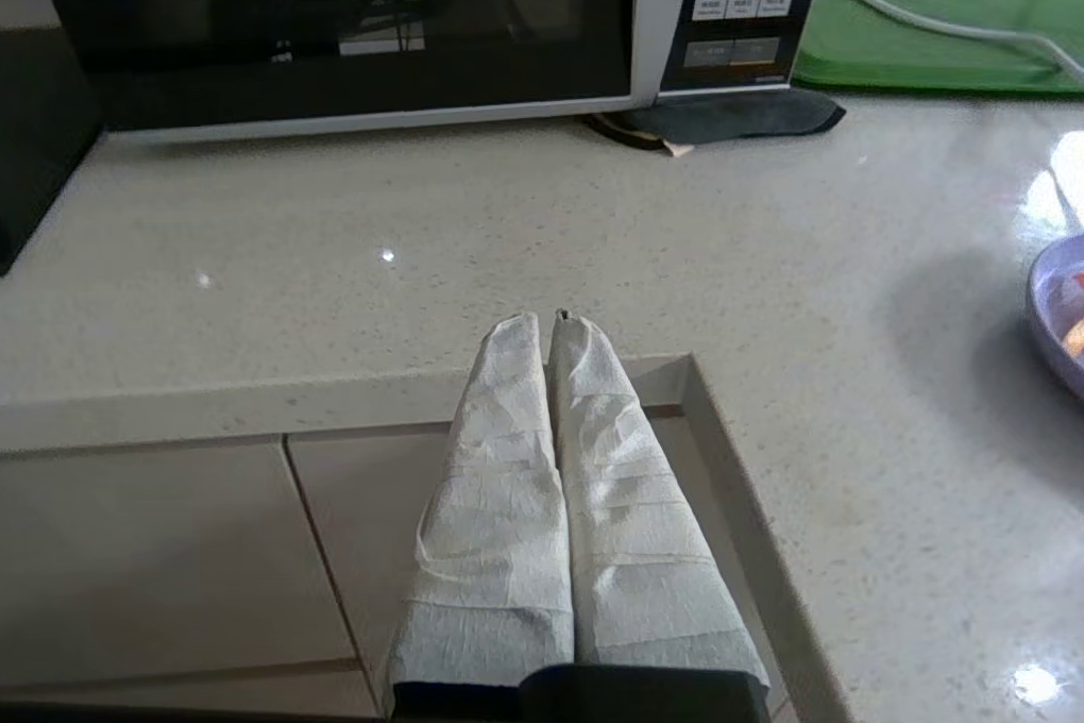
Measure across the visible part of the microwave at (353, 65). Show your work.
True size ≈ 45.5 cm
Edges: (81, 65), (792, 65)
Size in the image = 792 - 81 = 711 px
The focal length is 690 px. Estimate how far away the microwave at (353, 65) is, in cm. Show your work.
Depth = focal length × true size / size in the image = 690 × 45.5 / 711 = 44.2 cm
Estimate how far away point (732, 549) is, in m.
0.292
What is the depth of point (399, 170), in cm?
46.0
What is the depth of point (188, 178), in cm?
46.3
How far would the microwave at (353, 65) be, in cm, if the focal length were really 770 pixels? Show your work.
Depth = focal length × true size / size in the image = 770 × 45.5 / 711 = 49.3 cm
